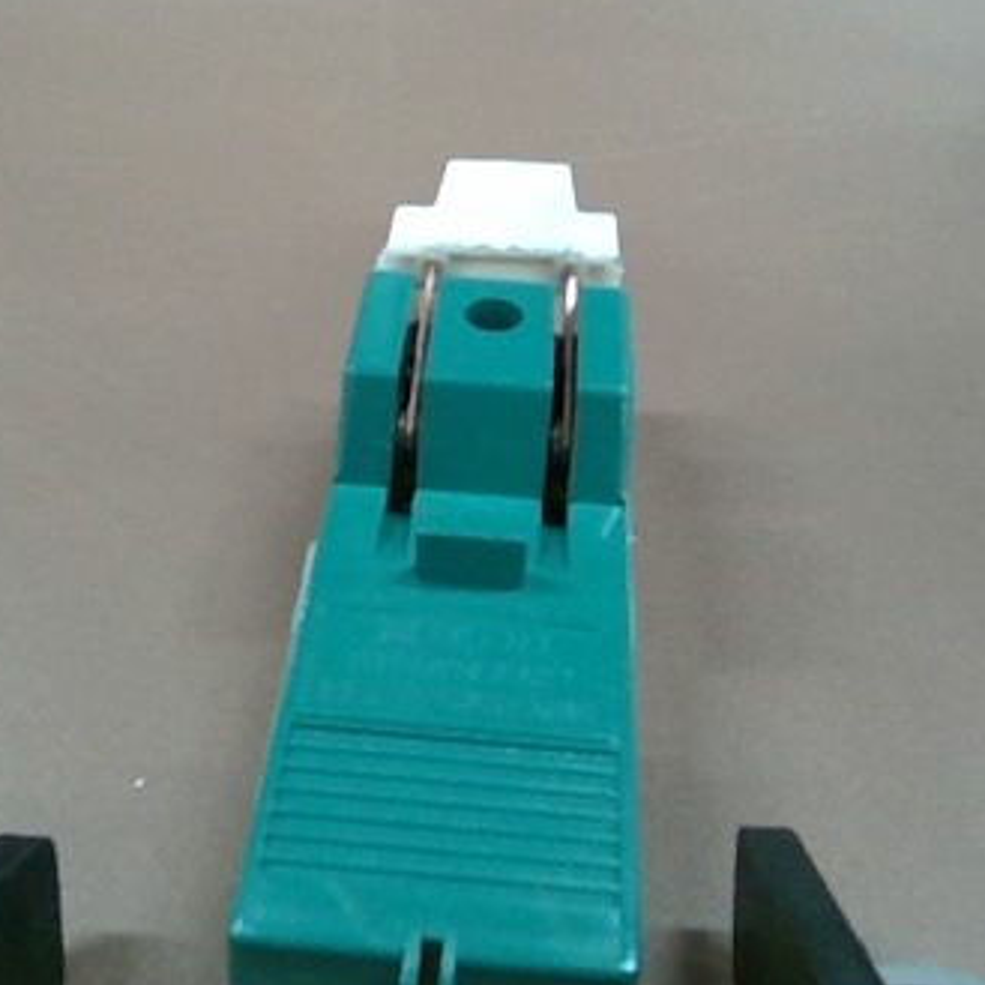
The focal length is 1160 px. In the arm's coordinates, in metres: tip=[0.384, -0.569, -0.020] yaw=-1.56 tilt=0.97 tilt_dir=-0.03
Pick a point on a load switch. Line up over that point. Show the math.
Load switch: pixel (450, 711)
Spot straight below the gripper: (394, 891)
Gap right in the image ≈ 0.007 m
Gap up in the image ≈ 0.000 m
Image right, in the arm's axes = (cos(yaw), sin(yaw)) = (cos(-1.56), sin(-1.56)) = (0.011, -1.000)
Image up, in the arm's axes = (-sin(yaw), cos(yaw)) = (1.000, 0.011)
Move = gap right * image right + gap up * image up = 0.007 * (0.011, -1.000) + 0.000 * (1.000, 0.011) = (0.000, -0.007) m
Goal = tip + move = (0.384, -0.569) + (0.000, -0.007) = (0.384, -0.576) m
Distance to move = sqrt(0.000^2 + (-0.007)^2) = 0.007 m
Lined up already (within 0.02 m)? 0.007 < 0.02, so yes
